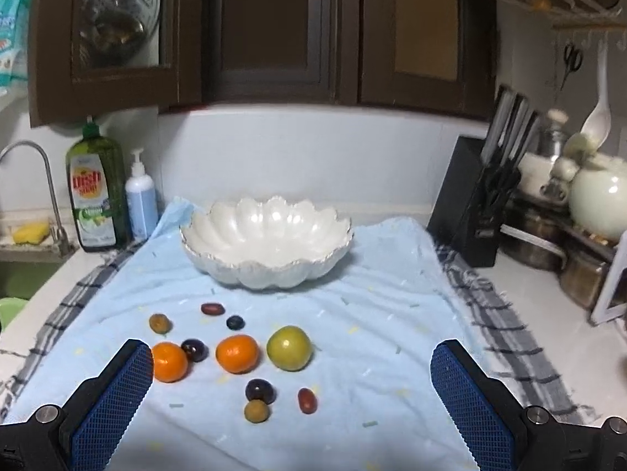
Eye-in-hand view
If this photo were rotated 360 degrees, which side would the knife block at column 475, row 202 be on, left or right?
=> right
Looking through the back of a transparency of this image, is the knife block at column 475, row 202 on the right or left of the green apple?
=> left
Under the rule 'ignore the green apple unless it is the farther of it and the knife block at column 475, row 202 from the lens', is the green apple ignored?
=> yes
